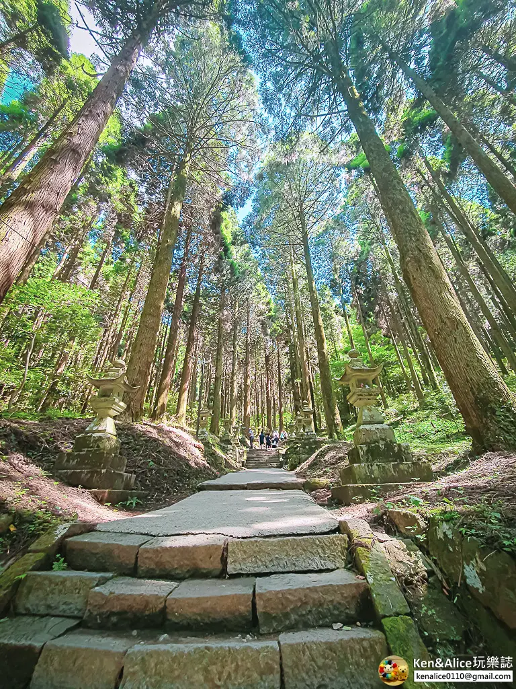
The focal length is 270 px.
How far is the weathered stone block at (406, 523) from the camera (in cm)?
207.4
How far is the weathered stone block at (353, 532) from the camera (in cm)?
200.9
